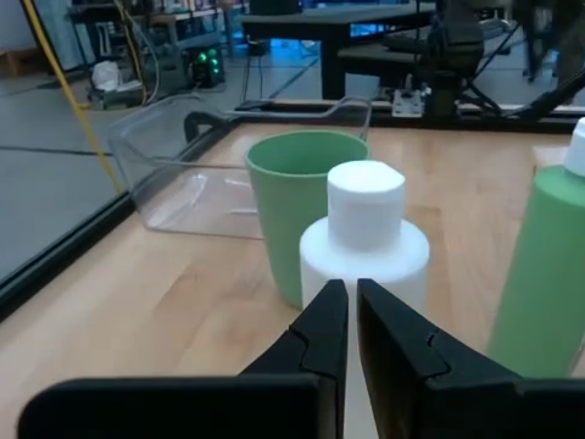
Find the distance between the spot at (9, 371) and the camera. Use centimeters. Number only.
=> 27.8
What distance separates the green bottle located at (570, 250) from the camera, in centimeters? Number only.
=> 17.9
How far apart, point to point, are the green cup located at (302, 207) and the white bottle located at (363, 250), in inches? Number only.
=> 4.5
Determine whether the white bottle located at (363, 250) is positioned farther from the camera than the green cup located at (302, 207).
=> Nope
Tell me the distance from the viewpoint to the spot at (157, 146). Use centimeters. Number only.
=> 51.2
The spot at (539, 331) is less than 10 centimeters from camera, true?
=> Nope
